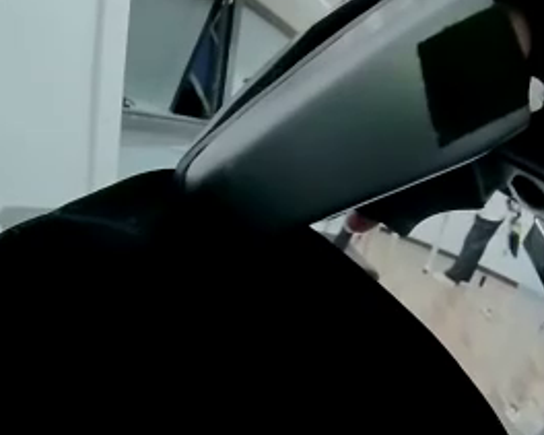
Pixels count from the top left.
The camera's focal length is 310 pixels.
more remote of the spot at (116,159) and the spot at (137,42): the spot at (137,42)
distance camera to the spot at (99,58): 0.85 metres
the spot at (93,81) distance from viewpoint: 0.85 metres
farther from lens, the spot at (293,130) or the spot at (145,77): the spot at (145,77)
range to the spot at (159,52): 1.49 metres
the spot at (145,77) to the spot at (116,159) dist: 0.71 metres
the spot at (137,42) distance from the spot at (99,58): 0.60 metres
